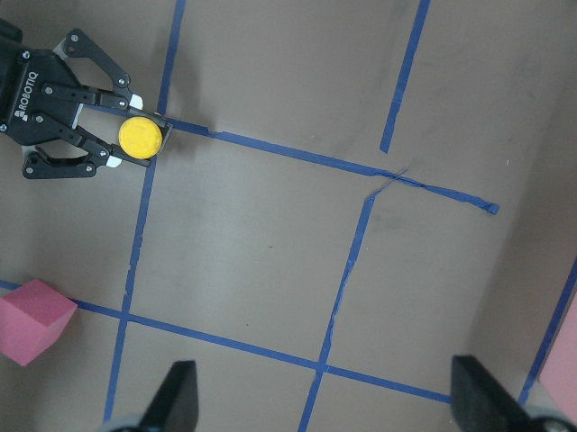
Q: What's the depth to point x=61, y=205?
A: It's 483 millimetres away.
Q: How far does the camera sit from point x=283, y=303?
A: Point x=283, y=303 sits about 485 millimetres away.
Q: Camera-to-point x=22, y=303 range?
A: 459 millimetres from the camera.
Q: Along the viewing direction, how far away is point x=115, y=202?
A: Point x=115, y=202 sits about 477 millimetres away.
